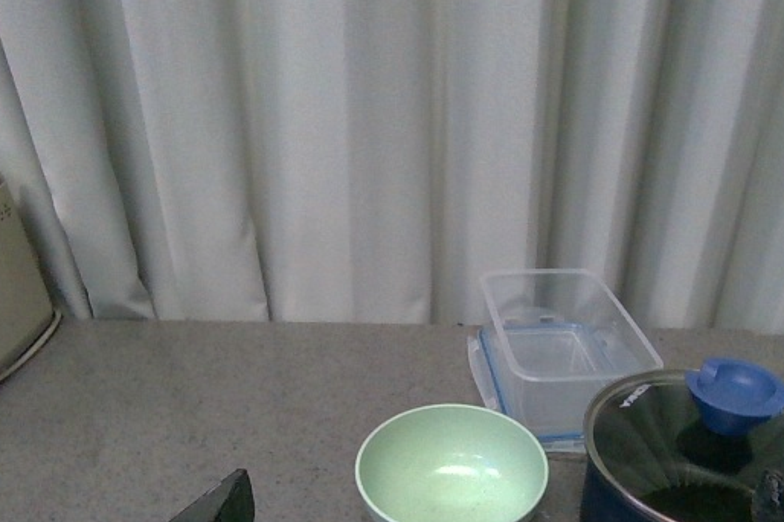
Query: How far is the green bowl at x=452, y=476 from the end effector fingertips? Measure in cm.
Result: approx. 38.3cm
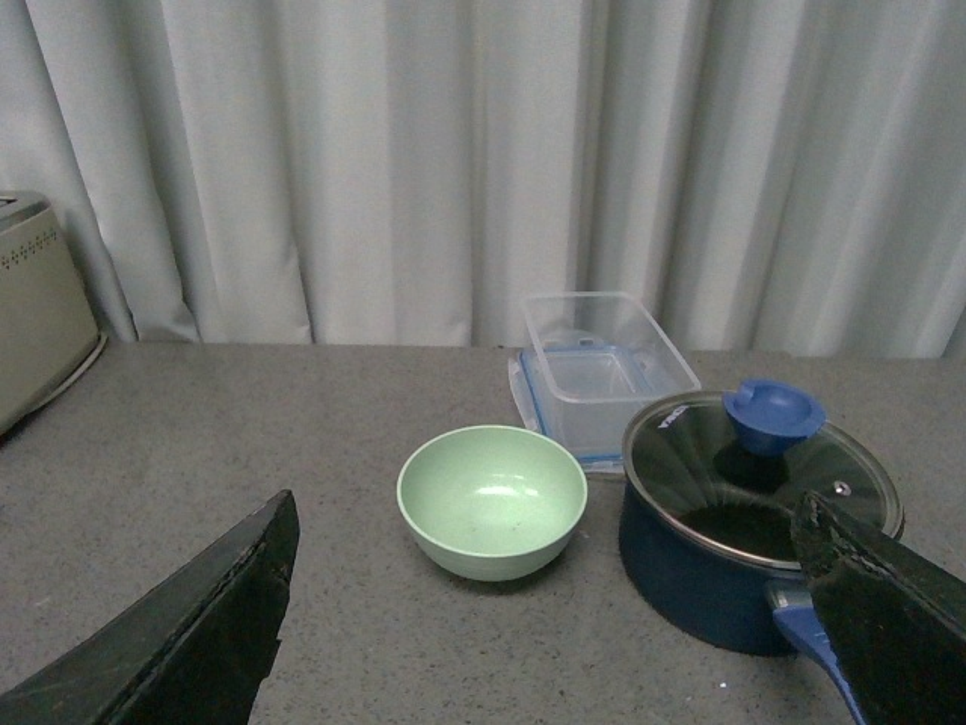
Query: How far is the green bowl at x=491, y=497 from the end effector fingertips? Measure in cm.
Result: approx. 38.4cm
